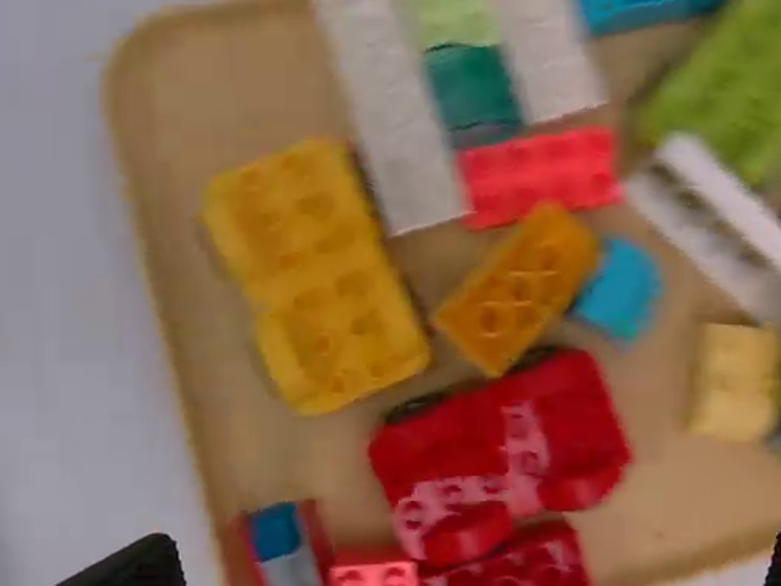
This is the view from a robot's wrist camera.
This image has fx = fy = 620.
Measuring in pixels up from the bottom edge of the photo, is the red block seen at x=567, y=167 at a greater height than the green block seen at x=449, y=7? No.
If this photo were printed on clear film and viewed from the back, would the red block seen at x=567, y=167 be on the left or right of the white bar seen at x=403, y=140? Left.
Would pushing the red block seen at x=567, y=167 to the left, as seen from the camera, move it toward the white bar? Yes.
